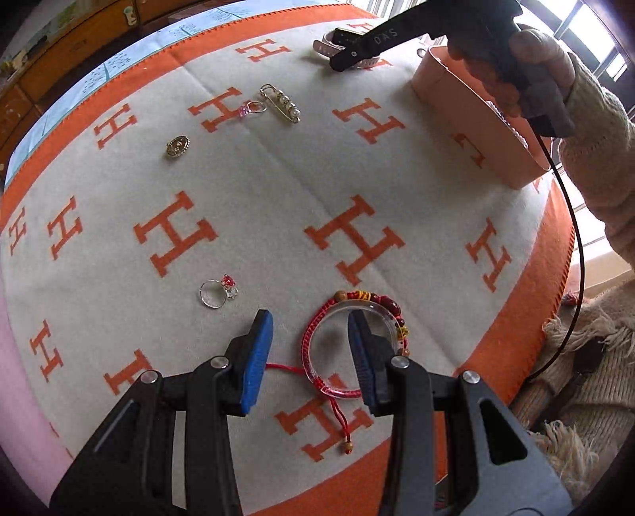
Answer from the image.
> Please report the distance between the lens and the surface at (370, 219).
15.4 centimetres.
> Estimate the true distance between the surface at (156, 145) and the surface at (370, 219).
17.3 centimetres.
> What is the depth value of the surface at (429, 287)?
14.7 centimetres.
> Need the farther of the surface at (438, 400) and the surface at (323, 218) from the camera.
The surface at (323, 218).
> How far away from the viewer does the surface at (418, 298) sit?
14.4 centimetres.
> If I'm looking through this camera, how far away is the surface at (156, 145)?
15.2 centimetres.
